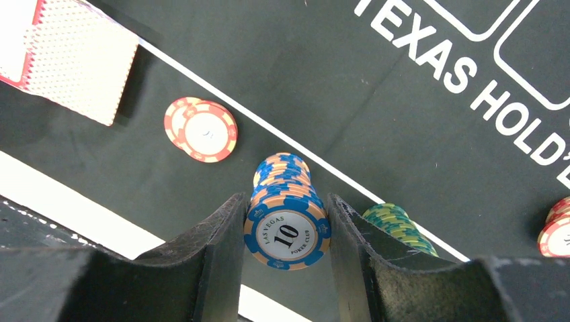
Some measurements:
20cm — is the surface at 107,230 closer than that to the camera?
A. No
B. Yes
A. No
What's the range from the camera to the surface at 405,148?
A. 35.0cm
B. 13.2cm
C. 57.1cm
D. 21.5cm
D. 21.5cm
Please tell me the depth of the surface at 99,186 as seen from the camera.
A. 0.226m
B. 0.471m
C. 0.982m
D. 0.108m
A. 0.226m
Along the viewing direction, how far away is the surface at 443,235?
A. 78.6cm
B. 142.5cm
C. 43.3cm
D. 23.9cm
D. 23.9cm
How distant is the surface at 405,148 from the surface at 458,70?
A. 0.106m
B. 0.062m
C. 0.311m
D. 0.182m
B. 0.062m
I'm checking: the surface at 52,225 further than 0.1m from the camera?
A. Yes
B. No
A. Yes
